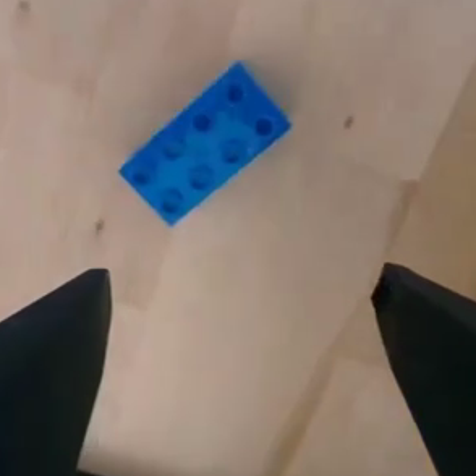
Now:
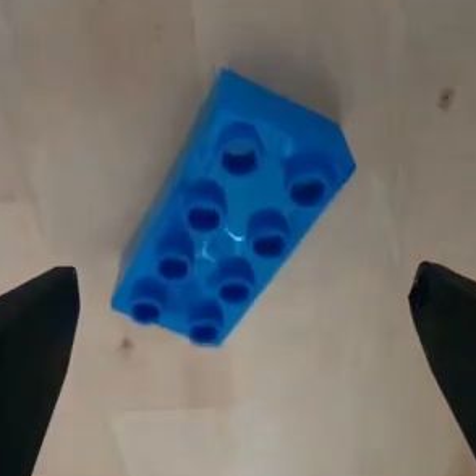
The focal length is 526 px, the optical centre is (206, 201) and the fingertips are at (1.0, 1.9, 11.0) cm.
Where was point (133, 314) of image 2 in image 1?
[131, 179]
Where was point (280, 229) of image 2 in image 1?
[239, 152]
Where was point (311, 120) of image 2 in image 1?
[274, 104]
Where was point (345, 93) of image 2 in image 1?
[297, 98]
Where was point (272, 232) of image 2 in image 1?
[234, 152]
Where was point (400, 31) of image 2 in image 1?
[335, 74]
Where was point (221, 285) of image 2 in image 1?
[193, 176]
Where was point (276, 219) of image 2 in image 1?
[238, 145]
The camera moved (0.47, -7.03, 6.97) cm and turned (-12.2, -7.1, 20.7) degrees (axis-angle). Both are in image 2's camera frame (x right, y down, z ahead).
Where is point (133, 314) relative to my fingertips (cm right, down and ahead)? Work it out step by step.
Same point in image 1: (131, 179)
Lens distortion: small
Without the rotation = (131, 179) rotated by (12.2, 7.1, -20.7) degrees = (171, 84)
Disparity in y = 84 - 314 = -230 px
Pixels from centre = 84 - 201 = -117 px
Depth = (focal length * move down - pixels from centre * move ahead) / disparity = (526 * (-7.03) - (-117) * 6.97) / (-230) = (-3697.78 - (-815.49)) / (-230) = -2882.29 / (-230) = 12.5 cm
Right of the camera = (x - centre x) * depth / focal length = (133 - 206) * 12.5 / 526 = -1.7 cm
Down from the camera = (y - centre y) * depth / focal length = (314 - 201) * 12.5 / 526 = 2.7 cm
Offset = (right, down, depth) - fingertips = (-1.7, 2.7, 12.5) - (1.0, 1.9, 11.0) = (-2.7, 0.8, 1.5) cm
Would the fingertips close on that exact spot? maybe
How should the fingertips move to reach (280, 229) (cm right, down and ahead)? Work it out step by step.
Same point in image 1: (239, 152)
Lens distortion: small
Without the rotation = (239, 152) rotated by (12.2, 7.1, -20.7) degrees = (265, 14)
Disparity in y = 14 - 229 = -215 px
Pixels from centre = 14 - 201 = -187 px
Depth = (focal length * move down - pixels from centre * move ahead) / disparity = (526 * (-7.03) - (-187) * 6.97) / (-215) = (-3697.78 - (-1303.39)) / (-215) = -2394.39 / (-215) = 11.1 cm
Right of the camera = (x - centre x) * depth / focal length = (280 - 206) * 11.1 / 526 = 1.6 cm
Down from the camera = (y - centre y) * depth / focal length = (229 - 201) * 11.1 / 526 = 0.6 cm
Offset = (right, down, depth) - fingertips = (1.6, 0.6, 11.1) - (1.0, 1.9, 11.0) = (0.6, -1.3, 0.1) cm
Would the fingertips close on that exact spot? maybe
